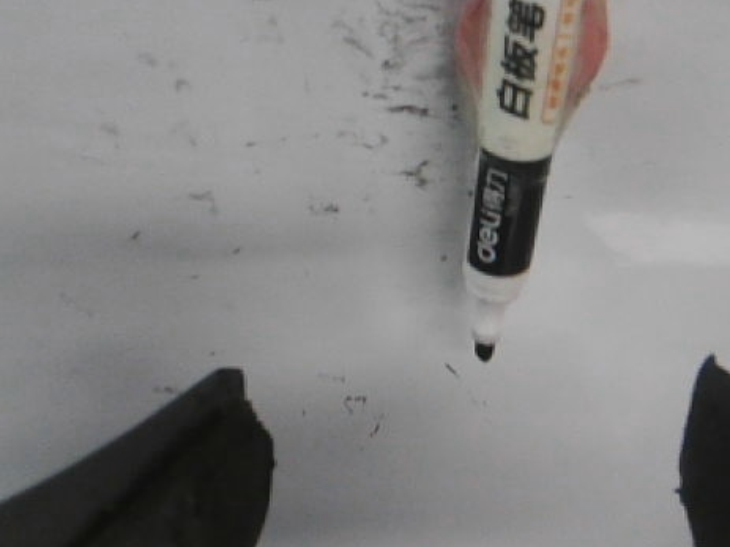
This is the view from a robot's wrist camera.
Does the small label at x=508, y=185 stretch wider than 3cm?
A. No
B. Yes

A

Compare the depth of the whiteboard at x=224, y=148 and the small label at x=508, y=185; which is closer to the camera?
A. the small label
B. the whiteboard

A

